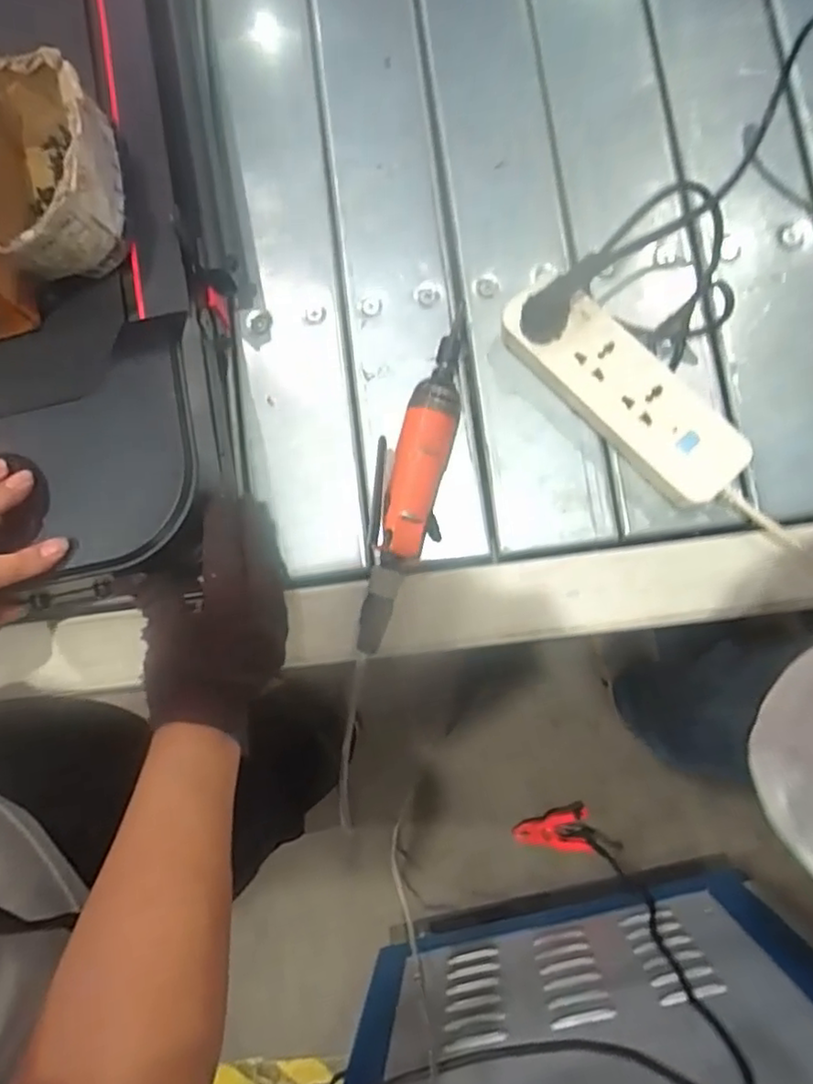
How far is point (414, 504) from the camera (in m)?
0.479
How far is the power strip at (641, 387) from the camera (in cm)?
50.1
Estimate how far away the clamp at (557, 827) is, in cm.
113.6
